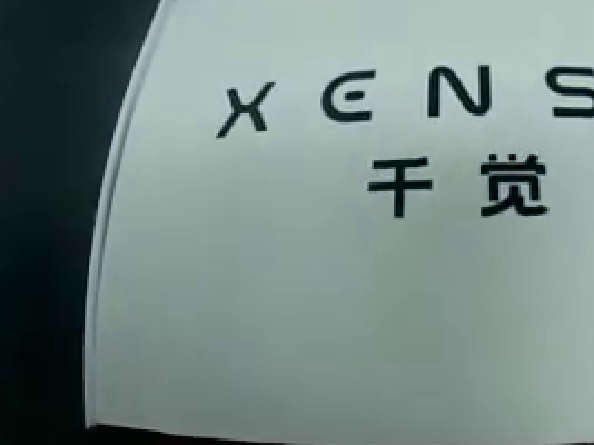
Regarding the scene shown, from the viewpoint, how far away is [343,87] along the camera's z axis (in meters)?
0.111

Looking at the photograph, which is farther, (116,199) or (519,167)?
(116,199)

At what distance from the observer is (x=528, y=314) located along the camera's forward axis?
0.082m

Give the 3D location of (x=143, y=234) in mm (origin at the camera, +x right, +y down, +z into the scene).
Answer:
(-42, 2, 121)

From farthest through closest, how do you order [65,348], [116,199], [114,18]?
1. [114,18]
2. [65,348]
3. [116,199]

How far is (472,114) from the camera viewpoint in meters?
0.098

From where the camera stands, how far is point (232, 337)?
0.102m

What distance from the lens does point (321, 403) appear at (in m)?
0.091

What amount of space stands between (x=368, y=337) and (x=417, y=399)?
16 mm

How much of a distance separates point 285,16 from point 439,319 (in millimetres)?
94

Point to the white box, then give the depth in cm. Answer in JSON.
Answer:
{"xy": [468, 270], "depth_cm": 8.8}

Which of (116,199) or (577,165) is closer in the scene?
(577,165)

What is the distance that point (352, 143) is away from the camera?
0.106 meters

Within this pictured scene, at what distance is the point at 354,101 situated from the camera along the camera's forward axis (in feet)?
0.358

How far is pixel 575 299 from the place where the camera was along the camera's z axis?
3.11 inches

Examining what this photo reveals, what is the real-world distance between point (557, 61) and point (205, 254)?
95 mm

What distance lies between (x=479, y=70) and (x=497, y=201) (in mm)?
34

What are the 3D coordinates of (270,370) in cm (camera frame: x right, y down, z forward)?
(-0.7, 3.1, 9.7)
